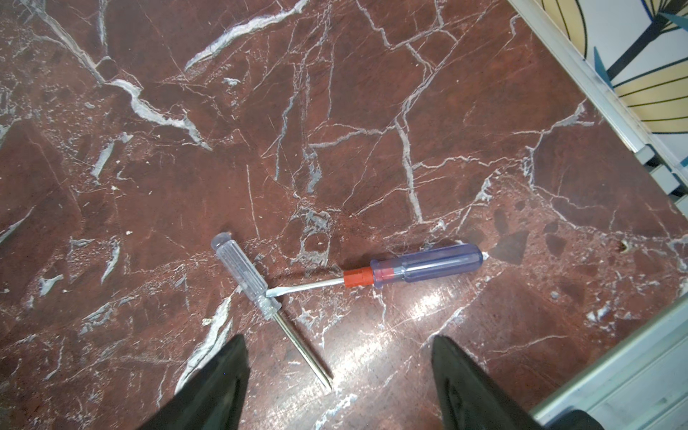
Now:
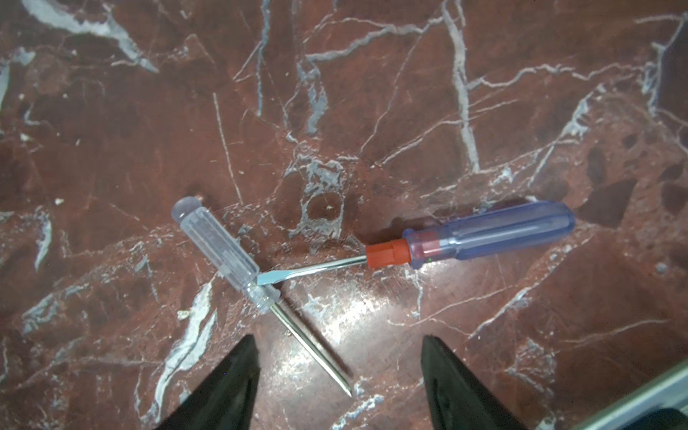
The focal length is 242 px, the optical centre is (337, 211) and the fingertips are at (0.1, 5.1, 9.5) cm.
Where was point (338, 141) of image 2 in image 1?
[327, 199]
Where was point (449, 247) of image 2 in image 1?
[400, 273]
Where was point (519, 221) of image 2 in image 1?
[446, 256]
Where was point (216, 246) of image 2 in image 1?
[239, 268]
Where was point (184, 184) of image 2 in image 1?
[220, 223]
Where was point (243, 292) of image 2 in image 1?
[254, 304]
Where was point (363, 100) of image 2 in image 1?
[344, 173]
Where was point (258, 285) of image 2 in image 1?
[266, 297]
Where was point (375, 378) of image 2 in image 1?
[350, 379]
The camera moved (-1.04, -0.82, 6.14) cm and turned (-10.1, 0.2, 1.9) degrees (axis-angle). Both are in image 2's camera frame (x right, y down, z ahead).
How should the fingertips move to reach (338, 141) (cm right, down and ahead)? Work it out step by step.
In image 1: (327, 199)
Lens distortion: small, but non-square pixels can throw off triangulation
Depth by eye ≈ 13.6 cm
Right of the camera ≈ 0.0 cm
Down from the camera ≈ -3.7 cm
Offset = (right, down, depth) − fingertips = (0.0, -3.7, 13.6) − (0.1, 5.1, 9.5) = (-0.1, -8.8, 4.1) cm
Would the fingertips close on that exact spot? no
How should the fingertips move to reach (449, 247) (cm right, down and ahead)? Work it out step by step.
In image 1: (400, 273)
Lens distortion: small
With the camera's turn undone = (400, 273) rotated by (10.1, -0.2, -1.9) degrees = (399, 227)
Disparity in x = 399 − 449 = -50 px
Pixels from centre = 399 − 337 = 62 px
Depth = (focal length × move right − pixels from centre × move ahead) ÷ disparity = (242 × (-1.04) − 62 × 6.14) ÷ (-50) = (-251.68 − 380.68) ÷ (-50) = -632.36 ÷ (-50) = 12.6 cm
Right of the camera = (x − centre x) × depth ÷ focal length = (449 − 337) × 12.6 ÷ 242 = 5.8 cm
Down from the camera = (y − centre y) × depth ÷ focal length = (247 − 211) × 12.6 ÷ 242 = 1.9 cm
Offset = (right, down, depth) − fingertips = (5.8, 1.9, 12.6) − (0.1, 5.1, 9.5) = (5.7, -3.2, 3.1) cm
Would the fingertips close on that exact spot? no
